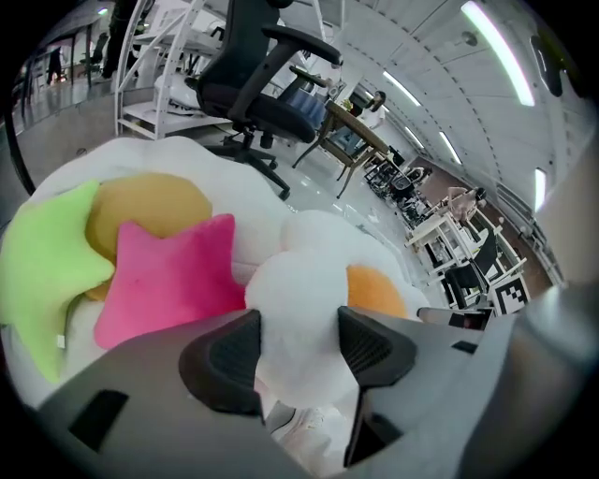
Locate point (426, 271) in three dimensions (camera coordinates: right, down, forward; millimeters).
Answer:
(2210, 587, 2000)

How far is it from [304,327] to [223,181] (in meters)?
0.399

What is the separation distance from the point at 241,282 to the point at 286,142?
1.971 meters

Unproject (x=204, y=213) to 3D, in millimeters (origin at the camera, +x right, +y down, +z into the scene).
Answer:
(-230, -59, 294)

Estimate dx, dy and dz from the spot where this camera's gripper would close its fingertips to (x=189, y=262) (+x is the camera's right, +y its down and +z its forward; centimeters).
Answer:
(-16.3, -2.1, 5.5)

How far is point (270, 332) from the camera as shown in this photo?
8.3cm

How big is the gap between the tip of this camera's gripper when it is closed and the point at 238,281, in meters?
0.193

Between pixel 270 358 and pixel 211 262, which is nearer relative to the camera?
pixel 270 358

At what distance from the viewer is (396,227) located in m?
2.242

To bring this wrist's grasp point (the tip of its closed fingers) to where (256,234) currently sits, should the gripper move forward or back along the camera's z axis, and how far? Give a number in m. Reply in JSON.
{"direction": "forward", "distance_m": 0.199}

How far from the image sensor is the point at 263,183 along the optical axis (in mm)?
397

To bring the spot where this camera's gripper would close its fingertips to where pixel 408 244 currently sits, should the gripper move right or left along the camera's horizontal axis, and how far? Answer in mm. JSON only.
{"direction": "right", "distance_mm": 1679}

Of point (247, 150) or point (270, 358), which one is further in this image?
point (247, 150)

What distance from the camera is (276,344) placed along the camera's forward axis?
0.265 feet

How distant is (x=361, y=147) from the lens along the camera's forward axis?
4.524ft

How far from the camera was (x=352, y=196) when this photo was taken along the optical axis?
171.3 centimetres

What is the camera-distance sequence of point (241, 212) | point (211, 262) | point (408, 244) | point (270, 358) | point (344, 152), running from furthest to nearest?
point (408, 244) → point (344, 152) → point (241, 212) → point (211, 262) → point (270, 358)

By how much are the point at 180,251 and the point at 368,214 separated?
182.6 centimetres

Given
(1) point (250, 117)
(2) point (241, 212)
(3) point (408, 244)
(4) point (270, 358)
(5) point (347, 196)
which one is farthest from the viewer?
(3) point (408, 244)

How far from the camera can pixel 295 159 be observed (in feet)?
4.712

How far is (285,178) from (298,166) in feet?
1.316

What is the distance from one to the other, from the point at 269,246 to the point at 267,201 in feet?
0.446

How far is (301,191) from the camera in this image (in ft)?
3.510

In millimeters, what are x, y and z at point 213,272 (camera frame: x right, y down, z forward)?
(-128, 50, 185)

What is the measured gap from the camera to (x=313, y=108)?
1.244m

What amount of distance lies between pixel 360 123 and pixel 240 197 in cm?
113.6

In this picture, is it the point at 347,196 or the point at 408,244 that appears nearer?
the point at 347,196
